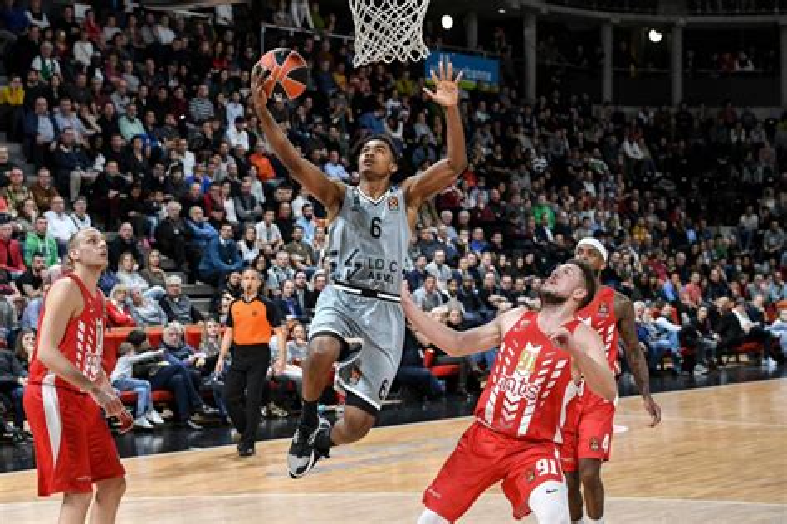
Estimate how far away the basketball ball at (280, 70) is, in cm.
650.4
